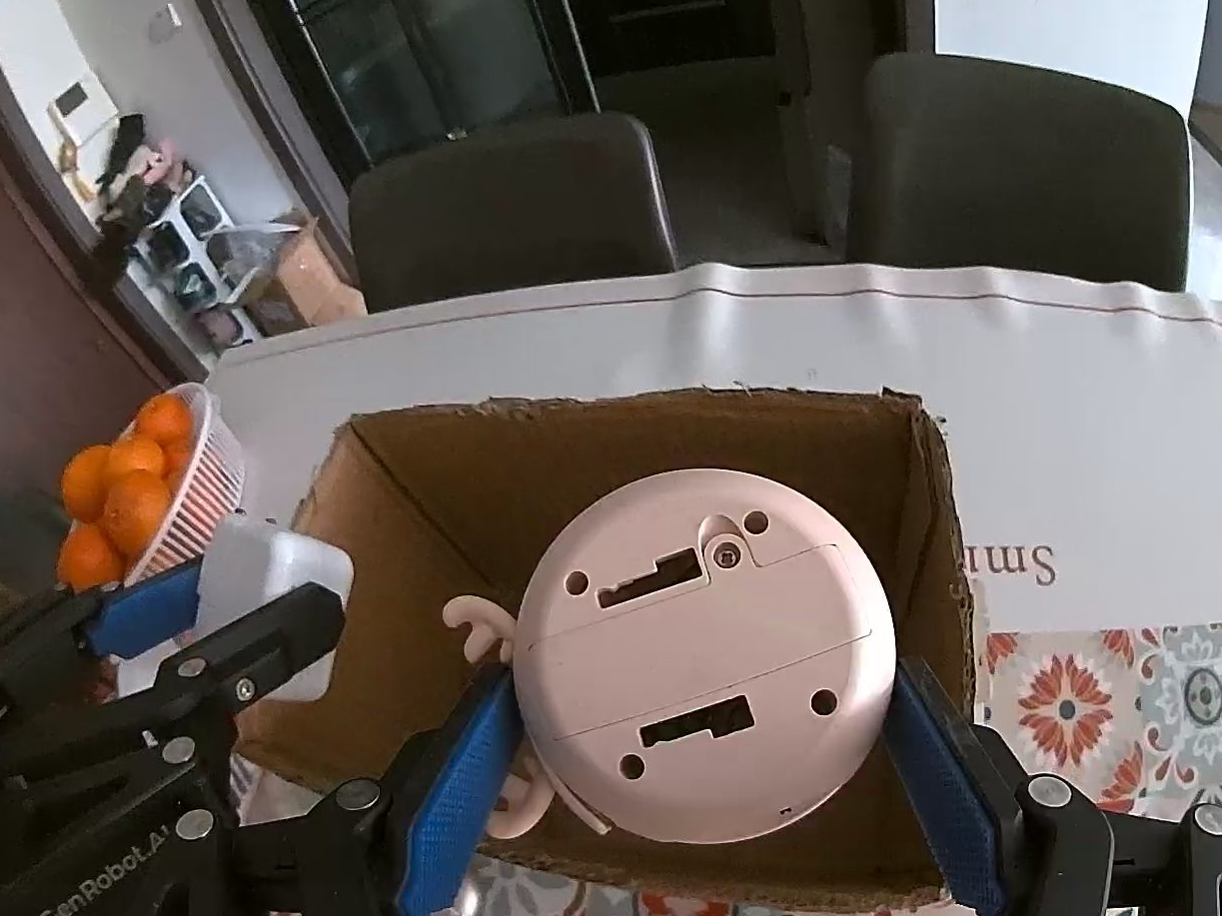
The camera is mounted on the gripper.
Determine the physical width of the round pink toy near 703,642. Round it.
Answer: 7 centimetres
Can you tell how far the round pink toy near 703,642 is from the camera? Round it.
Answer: 10 centimetres
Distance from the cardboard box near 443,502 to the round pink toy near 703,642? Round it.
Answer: 20 centimetres
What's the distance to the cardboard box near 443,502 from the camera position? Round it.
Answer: 27 centimetres
